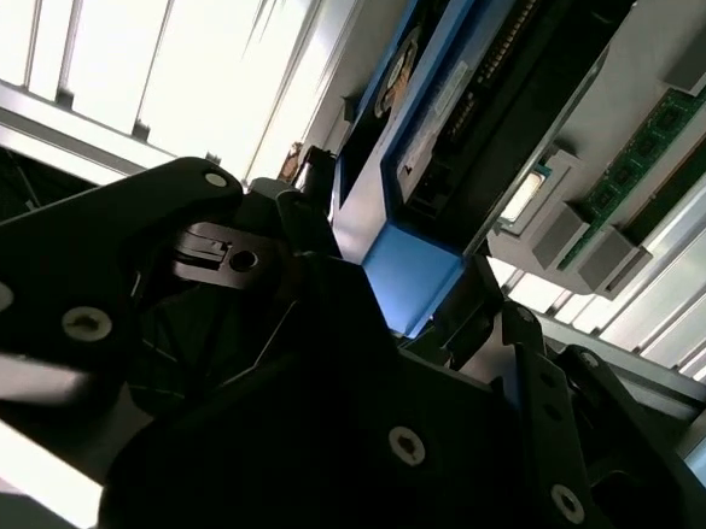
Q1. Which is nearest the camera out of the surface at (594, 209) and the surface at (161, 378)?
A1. The surface at (594, 209).

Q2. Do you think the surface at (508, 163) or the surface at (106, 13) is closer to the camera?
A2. The surface at (508, 163).

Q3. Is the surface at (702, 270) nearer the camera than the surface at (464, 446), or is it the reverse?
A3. The surface at (464, 446).

